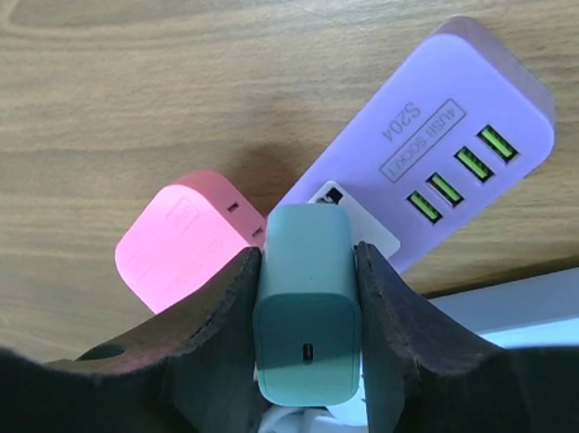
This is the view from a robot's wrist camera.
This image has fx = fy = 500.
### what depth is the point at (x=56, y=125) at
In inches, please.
About 10.1 in.

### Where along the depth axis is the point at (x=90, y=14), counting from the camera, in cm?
Estimated at 21.5 cm.

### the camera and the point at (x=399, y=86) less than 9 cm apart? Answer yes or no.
No.

